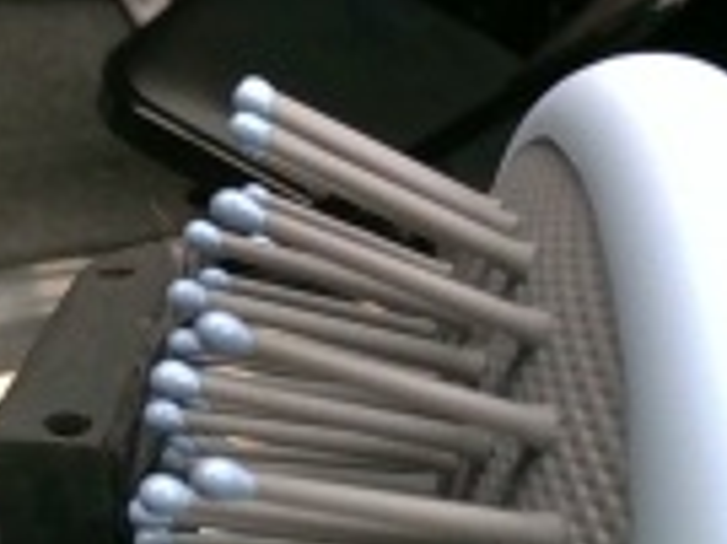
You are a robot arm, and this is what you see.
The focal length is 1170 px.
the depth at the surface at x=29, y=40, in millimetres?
1740
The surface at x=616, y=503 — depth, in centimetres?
7.5
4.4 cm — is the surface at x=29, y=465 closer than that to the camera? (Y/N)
N
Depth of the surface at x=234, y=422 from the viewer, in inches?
3.5
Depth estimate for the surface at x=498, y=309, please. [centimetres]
9.0
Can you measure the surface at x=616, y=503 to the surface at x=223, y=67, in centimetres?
100.2
